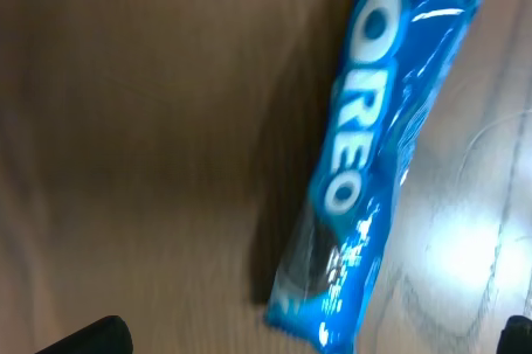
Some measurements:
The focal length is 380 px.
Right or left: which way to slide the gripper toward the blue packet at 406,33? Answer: right
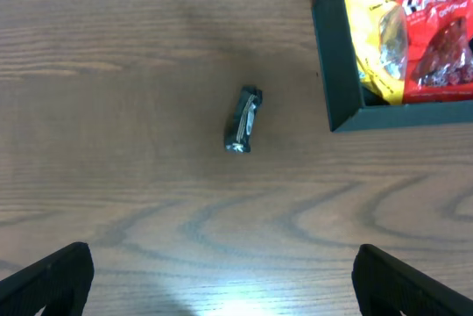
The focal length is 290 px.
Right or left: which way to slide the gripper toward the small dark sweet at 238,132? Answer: right
